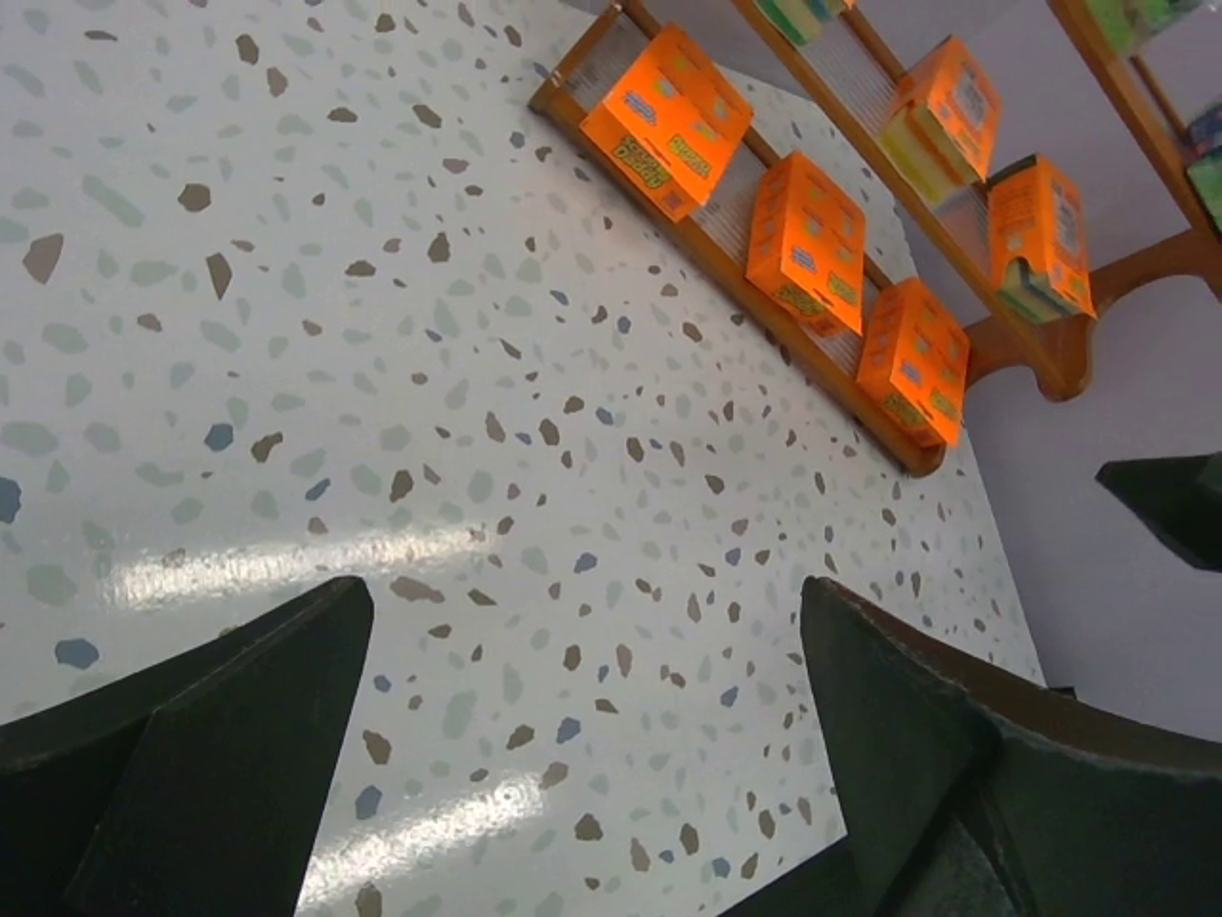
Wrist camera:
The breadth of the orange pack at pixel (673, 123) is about 10.3 centimeters.
